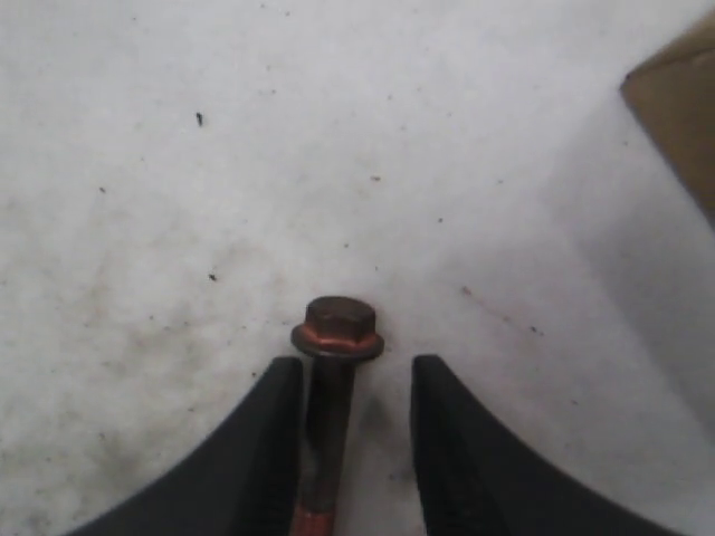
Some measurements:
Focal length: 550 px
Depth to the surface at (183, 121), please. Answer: About 12.7 centimetres.
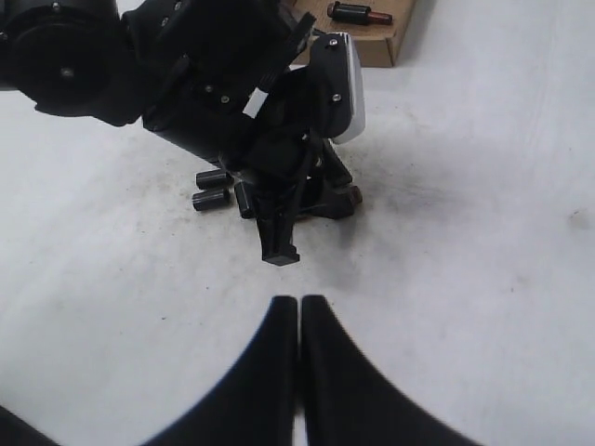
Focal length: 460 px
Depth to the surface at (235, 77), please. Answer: About 26.4 centimetres.
